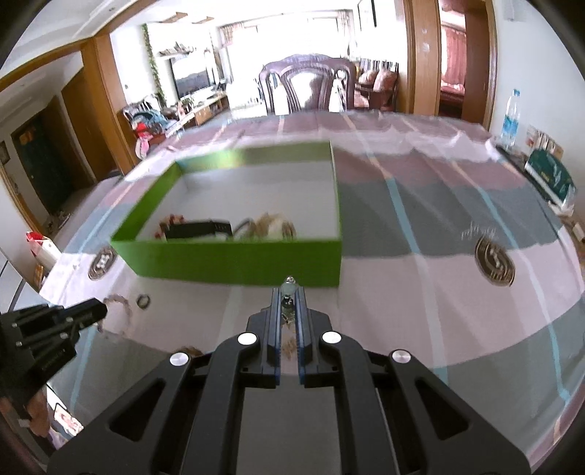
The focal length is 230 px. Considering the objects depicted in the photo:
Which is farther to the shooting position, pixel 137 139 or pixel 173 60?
pixel 173 60

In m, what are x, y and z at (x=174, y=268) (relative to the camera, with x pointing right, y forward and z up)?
(-0.133, 0.235, -0.036)

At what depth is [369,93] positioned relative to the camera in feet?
6.70

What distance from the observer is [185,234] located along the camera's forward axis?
11.53 inches

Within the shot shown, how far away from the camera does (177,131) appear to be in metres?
2.71

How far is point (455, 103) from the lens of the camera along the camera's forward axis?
2588 millimetres

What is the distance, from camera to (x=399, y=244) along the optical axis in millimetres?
254

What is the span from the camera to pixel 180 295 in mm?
243

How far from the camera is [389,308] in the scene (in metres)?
0.20

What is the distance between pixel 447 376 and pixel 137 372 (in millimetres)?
314

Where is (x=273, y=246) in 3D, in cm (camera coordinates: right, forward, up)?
(-1.3, 18.8, -0.8)

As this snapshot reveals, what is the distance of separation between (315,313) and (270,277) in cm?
13.2

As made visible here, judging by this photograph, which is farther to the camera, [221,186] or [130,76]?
[130,76]

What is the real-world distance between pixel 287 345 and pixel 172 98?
4467mm

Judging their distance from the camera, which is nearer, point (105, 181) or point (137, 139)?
point (137, 139)

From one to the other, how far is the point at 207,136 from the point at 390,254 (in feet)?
2.15

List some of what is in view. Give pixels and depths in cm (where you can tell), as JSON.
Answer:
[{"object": "carved wooden chair", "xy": [307, 87], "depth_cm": 87.3}, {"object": "water bottle", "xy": [509, 115]}, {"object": "black band", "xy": [198, 229]}, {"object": "green packet", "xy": [548, 174]}, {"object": "pale bracelet", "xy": [273, 228]}, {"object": "box", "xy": [234, 263], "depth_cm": 21.3}]

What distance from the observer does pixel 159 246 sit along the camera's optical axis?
0.21 m
